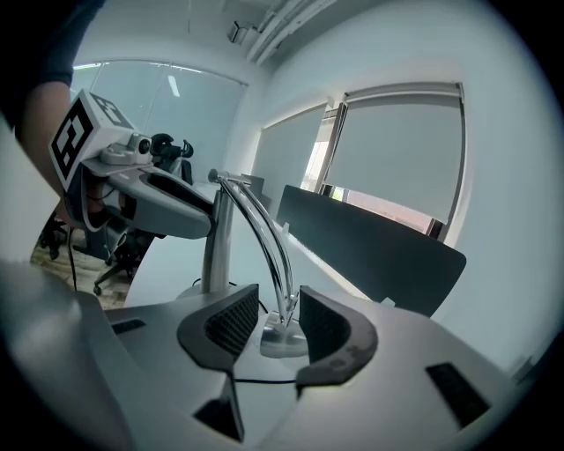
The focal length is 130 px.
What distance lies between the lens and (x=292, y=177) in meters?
1.06

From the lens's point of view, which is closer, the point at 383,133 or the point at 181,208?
the point at 181,208

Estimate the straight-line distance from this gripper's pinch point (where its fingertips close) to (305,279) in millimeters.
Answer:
345

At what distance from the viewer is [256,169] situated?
1777mm

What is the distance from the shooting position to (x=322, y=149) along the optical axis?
887mm

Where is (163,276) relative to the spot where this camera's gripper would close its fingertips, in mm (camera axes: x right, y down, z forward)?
(-277, 77, 141)

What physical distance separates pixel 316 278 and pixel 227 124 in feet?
7.04

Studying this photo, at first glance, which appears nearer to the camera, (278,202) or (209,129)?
(278,202)

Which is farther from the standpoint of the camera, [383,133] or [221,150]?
[221,150]

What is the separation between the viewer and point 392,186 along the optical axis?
0.51 m

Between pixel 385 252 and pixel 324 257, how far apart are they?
231 mm

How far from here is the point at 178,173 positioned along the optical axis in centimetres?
107.4

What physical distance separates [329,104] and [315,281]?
1.20 meters

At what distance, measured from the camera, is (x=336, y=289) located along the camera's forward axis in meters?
0.40

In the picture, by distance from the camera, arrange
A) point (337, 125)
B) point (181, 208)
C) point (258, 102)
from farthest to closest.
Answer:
1. point (258, 102)
2. point (337, 125)
3. point (181, 208)

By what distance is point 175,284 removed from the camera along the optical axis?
243 millimetres

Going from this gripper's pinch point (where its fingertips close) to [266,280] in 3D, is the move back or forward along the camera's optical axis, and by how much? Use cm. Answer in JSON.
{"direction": "forward", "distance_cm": 25.9}

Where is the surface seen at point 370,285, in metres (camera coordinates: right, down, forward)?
(0.277, 0.197, 0.345)

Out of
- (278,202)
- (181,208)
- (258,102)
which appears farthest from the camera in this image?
(258,102)

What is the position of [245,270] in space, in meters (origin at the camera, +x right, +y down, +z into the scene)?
(-0.106, 0.145, 0.379)

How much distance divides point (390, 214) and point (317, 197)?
0.63 metres

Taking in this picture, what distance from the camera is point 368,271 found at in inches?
14.03

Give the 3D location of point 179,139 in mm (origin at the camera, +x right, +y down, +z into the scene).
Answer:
(-1350, -1102, 1348)

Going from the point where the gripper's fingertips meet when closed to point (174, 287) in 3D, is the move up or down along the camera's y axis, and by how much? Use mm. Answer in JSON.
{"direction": "down", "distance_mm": 93}

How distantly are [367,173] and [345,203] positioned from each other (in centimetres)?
34.9

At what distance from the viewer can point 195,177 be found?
65.00 inches

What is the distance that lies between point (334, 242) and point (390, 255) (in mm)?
202
